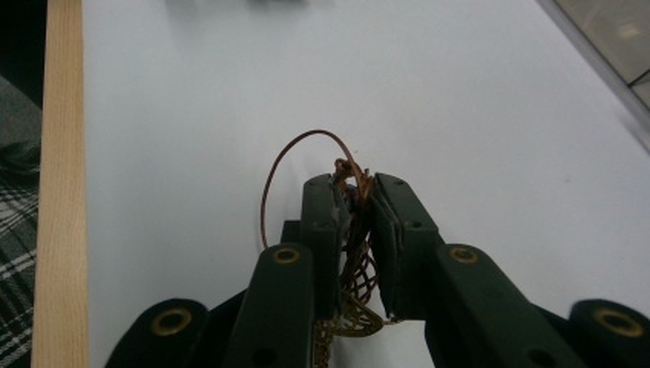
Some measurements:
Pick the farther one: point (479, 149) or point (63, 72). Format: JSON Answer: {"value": "point (63, 72)"}
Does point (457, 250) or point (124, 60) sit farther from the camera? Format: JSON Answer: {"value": "point (124, 60)"}
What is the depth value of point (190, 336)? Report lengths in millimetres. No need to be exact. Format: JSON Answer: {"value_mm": 53}
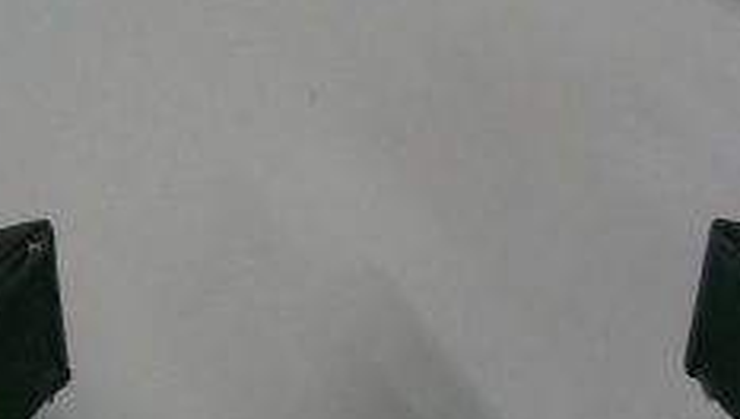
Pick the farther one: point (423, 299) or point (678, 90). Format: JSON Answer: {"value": "point (678, 90)"}
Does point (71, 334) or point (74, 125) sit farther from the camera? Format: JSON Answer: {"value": "point (74, 125)"}
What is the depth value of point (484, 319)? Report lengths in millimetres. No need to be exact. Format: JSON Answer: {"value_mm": 162}
